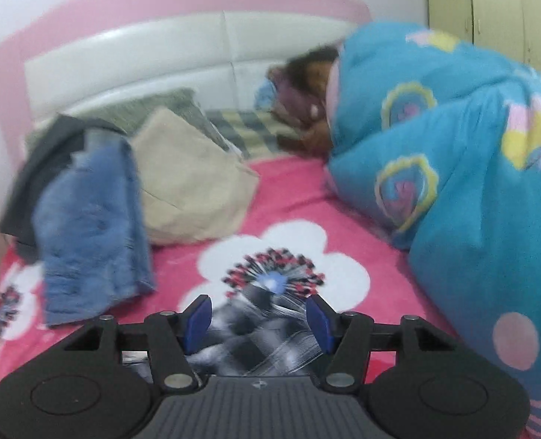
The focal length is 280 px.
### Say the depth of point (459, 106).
I'd estimate 293 millimetres.

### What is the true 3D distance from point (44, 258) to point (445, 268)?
I'd say 551 millimetres.

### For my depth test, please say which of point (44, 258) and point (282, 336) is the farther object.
Point (44, 258).

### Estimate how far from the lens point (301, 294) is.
About 346 millimetres from the camera.

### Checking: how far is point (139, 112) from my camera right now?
About 582 millimetres.

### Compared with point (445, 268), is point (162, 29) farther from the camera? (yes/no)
Yes.

